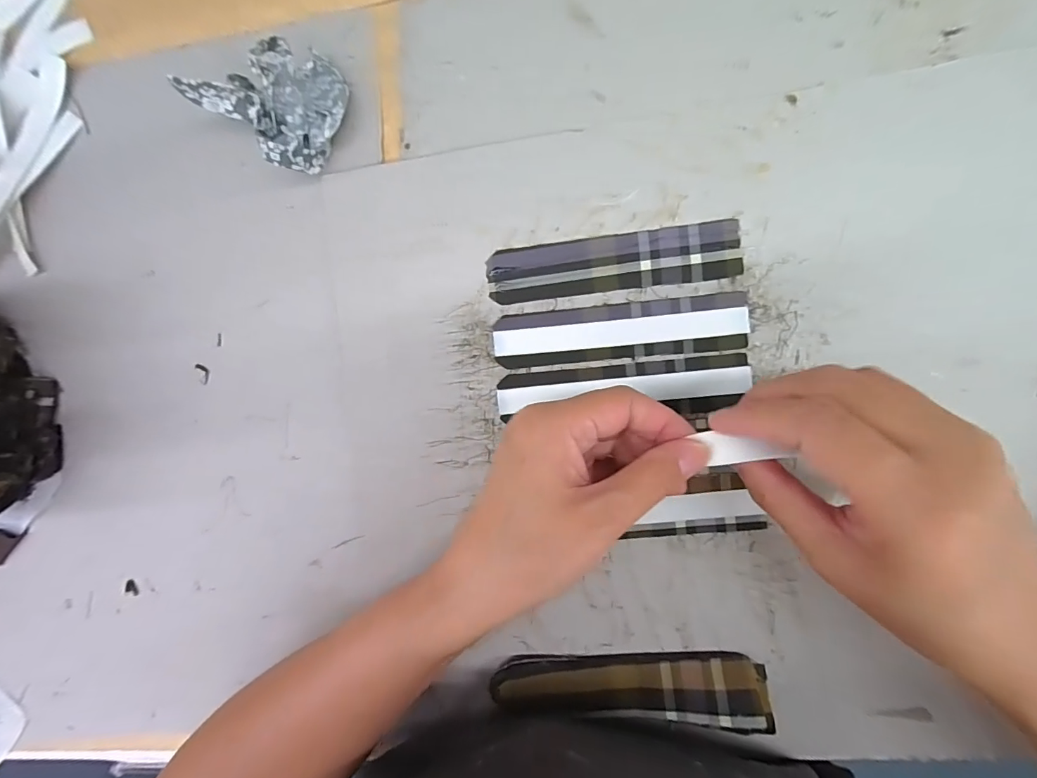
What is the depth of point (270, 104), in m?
0.232
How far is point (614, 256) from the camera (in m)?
0.254
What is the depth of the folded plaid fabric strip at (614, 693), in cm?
25.5
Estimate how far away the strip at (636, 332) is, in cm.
26.1
